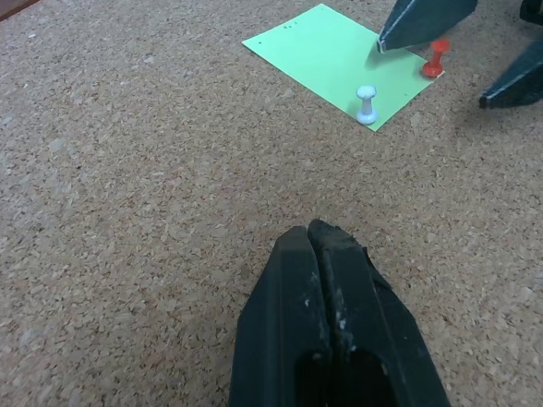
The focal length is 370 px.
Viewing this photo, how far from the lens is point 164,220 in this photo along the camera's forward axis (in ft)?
0.366

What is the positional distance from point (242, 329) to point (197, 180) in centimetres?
6.3

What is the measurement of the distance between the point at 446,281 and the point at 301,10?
0.470 feet

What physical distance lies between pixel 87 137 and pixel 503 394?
0.146 metres

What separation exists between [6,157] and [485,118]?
17.3 centimetres

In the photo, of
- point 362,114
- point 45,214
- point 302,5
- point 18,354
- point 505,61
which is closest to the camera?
point 18,354

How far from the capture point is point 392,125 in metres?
0.133

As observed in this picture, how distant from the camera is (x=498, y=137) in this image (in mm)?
130

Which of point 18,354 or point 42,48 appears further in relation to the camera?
point 42,48

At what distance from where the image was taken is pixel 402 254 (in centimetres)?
10.4

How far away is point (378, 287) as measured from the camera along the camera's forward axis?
0.068 metres

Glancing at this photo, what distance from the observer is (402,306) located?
6.6 centimetres

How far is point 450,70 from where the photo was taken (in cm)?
15.1

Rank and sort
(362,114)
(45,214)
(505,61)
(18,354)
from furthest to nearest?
(505,61)
(362,114)
(45,214)
(18,354)

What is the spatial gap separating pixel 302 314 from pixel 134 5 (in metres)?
0.181

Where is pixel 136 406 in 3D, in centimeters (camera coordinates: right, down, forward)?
(-3.1, 4.7, 8.5)

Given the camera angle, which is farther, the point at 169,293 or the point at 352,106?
the point at 352,106

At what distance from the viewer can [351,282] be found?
67 mm

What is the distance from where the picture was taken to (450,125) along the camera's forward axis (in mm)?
133

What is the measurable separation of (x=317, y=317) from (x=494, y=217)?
81 mm

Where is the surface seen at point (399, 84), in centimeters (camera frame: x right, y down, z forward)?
(5.2, -4.8, 14.6)

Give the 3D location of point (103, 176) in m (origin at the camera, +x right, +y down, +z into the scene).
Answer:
(-0.055, -0.009, 0.121)

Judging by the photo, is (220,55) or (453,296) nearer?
(453,296)
